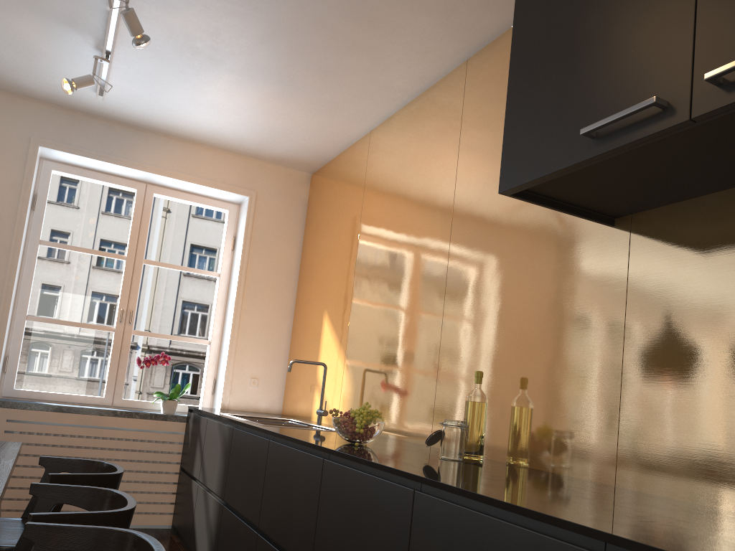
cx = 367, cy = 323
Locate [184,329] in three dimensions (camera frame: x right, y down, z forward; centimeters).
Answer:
(-1469, 52, 5086)

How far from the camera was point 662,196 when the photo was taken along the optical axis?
188cm

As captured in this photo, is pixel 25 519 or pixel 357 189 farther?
pixel 357 189

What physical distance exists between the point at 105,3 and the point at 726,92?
2.83 meters

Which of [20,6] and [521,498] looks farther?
[20,6]

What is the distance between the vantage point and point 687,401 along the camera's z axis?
1780 mm

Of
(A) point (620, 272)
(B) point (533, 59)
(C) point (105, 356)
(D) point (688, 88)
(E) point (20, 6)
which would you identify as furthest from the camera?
(C) point (105, 356)

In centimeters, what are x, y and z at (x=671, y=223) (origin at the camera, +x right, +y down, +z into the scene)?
(92, -30, 192)

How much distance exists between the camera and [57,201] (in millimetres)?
51010

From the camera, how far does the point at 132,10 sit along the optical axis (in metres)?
2.75

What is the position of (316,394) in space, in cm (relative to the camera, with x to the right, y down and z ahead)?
(-34, 48, 425)

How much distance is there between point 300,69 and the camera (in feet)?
11.2

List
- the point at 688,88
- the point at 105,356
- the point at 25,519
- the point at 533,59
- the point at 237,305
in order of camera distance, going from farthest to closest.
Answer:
the point at 105,356 > the point at 237,305 > the point at 25,519 > the point at 533,59 > the point at 688,88

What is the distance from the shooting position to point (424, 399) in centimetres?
303

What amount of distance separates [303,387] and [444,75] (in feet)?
7.48

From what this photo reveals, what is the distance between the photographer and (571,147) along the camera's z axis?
1.67 metres

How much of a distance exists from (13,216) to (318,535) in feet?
10.5

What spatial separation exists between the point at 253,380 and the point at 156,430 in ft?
2.54

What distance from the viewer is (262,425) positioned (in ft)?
10.1

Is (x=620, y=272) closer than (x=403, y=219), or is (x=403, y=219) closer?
(x=620, y=272)

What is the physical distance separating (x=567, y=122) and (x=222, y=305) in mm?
3639

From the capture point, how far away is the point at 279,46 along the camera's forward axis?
3221 millimetres

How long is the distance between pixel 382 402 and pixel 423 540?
1813 mm
